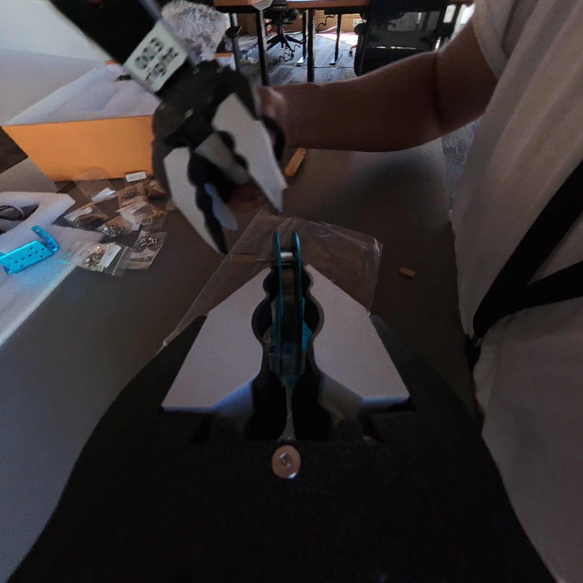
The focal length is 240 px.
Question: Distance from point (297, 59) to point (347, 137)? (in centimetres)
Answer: Approximately 431.6cm.

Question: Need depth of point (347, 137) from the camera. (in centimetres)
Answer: 32.1cm, roughly.

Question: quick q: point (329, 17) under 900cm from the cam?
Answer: yes

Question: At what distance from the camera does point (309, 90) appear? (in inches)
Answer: Approximately 11.3in.

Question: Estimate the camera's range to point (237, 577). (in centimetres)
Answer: I'd say 3.7cm.

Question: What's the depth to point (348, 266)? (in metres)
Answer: The depth is 0.283m.

